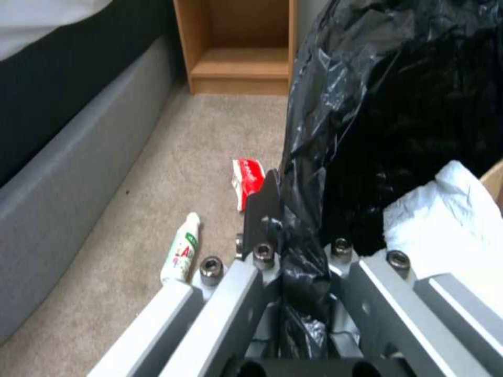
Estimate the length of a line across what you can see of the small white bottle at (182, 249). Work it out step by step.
True span ~ 4.9 cm
Edges: (170, 245), (194, 253)
Span in pixels = sqrt((194 - 170)**2 + (253 - 245)**2) = 25 px
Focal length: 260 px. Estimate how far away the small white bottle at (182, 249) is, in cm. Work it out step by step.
Distance = focal length * true span / span in pixels = 260 * 4.9 / 25 = 51.0 cm
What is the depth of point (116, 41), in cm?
62.2
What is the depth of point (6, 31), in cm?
39.1
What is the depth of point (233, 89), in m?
0.949
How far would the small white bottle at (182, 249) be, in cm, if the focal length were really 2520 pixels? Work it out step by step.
Distance = focal length * true span / span in pixels = 2520 * 4.9 / 25 = 493.9 cm
